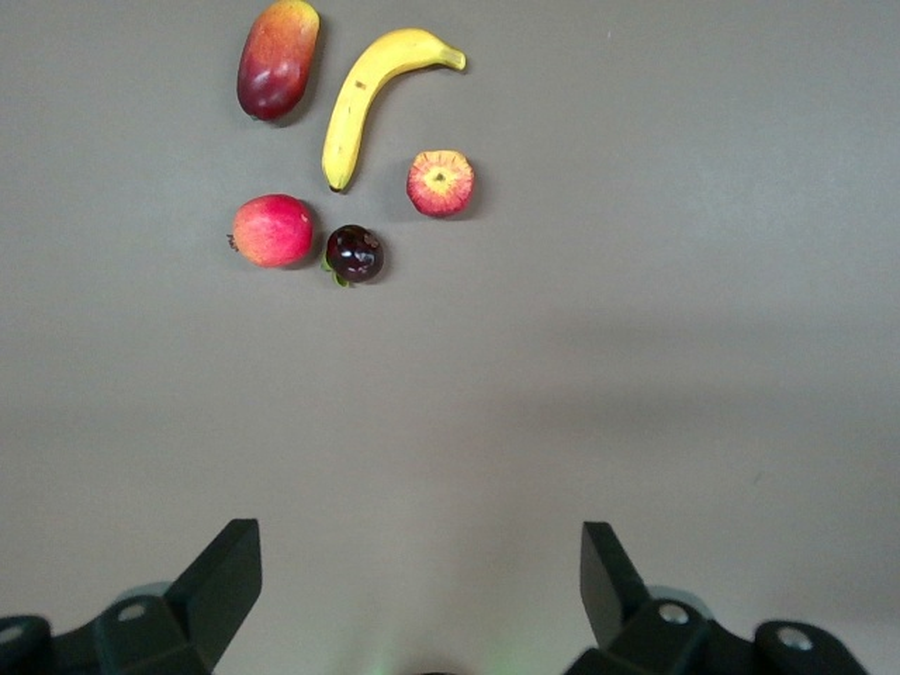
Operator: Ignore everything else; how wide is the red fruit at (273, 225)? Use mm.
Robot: Roughly 77 millimeters.
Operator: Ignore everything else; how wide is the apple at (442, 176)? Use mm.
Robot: Roughly 65 millimeters.
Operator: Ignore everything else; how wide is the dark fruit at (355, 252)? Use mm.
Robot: Roughly 59 millimeters.
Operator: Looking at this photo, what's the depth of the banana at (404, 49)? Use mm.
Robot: Maybe 543 millimeters.
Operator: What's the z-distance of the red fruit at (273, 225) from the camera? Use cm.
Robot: Looks like 54.0 centimeters.
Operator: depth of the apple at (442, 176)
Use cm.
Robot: That's 53.3 centimeters.
